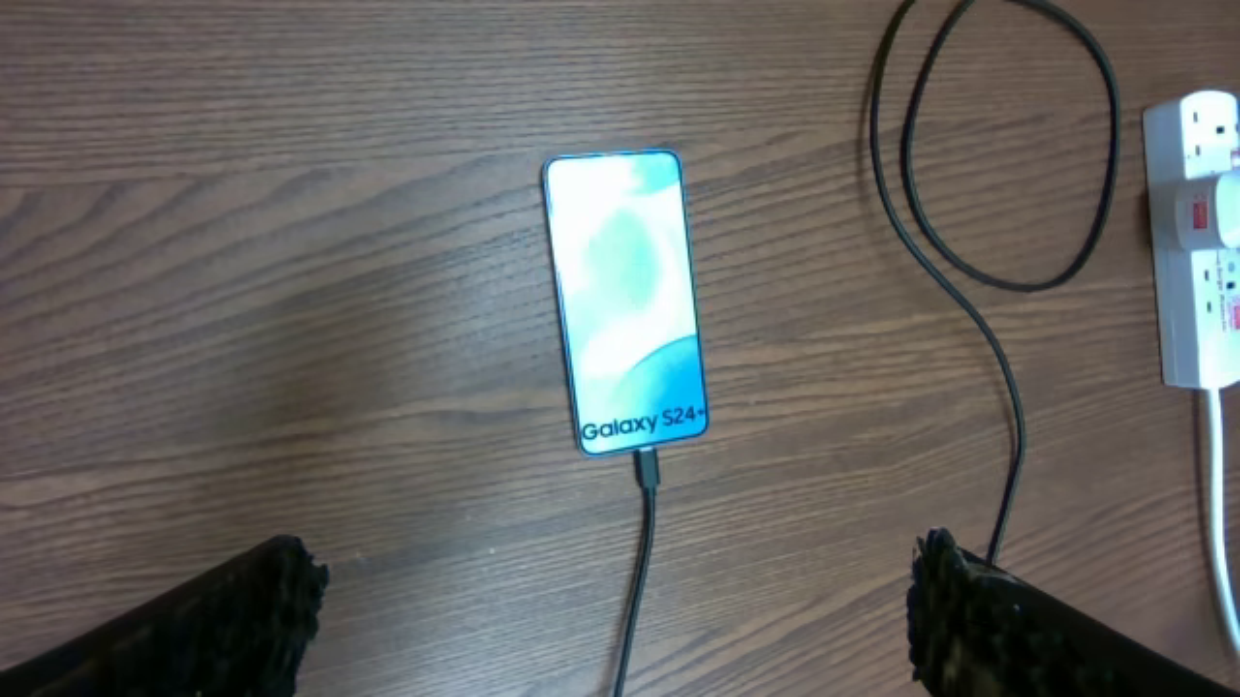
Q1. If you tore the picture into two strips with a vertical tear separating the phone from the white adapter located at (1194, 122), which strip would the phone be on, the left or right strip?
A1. Left

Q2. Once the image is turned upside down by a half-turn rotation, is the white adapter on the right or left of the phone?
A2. Left

